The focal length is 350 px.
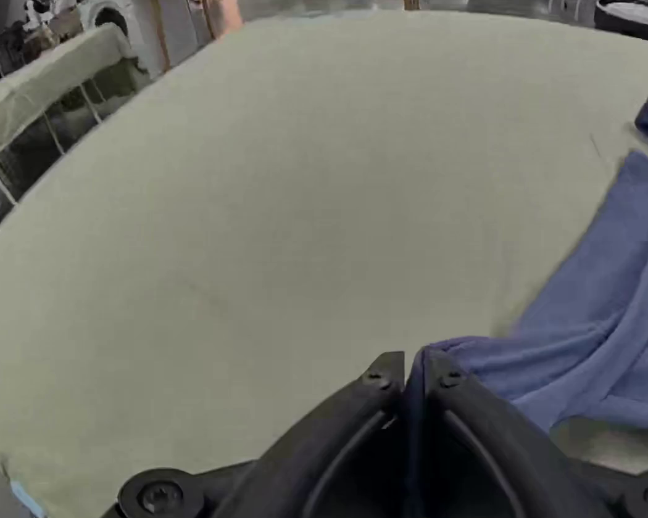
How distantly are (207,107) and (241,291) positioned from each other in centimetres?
41.8

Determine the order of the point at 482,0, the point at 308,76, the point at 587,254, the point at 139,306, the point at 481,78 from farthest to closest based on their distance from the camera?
the point at 482,0, the point at 308,76, the point at 481,78, the point at 139,306, the point at 587,254

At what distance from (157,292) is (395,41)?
64.5 centimetres

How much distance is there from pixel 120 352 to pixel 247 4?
5.203 m

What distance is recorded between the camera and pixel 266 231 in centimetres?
33.5

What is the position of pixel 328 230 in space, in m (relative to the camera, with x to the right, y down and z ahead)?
(0.004, -0.026, 0.319)

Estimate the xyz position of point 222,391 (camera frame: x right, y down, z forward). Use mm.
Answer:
(-76, 96, 243)

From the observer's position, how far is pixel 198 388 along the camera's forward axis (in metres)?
0.248

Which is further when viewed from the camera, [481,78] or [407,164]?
[481,78]

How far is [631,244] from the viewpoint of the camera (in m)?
0.219

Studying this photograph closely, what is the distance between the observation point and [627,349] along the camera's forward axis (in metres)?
0.152

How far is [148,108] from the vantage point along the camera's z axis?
640 millimetres

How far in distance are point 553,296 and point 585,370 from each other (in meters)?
0.079

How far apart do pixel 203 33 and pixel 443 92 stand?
8.961 ft

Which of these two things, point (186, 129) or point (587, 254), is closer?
point (587, 254)

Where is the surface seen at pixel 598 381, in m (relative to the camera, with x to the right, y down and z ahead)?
(0.149, 0.078, 0.152)

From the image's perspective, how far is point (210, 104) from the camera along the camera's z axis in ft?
1.878

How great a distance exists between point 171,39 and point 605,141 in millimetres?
2610

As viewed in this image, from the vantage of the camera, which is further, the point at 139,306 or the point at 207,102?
the point at 207,102

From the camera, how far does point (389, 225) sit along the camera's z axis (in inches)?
12.04

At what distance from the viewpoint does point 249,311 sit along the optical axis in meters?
0.282

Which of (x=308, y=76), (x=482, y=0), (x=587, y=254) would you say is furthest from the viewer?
(x=482, y=0)

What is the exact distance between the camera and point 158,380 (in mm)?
259
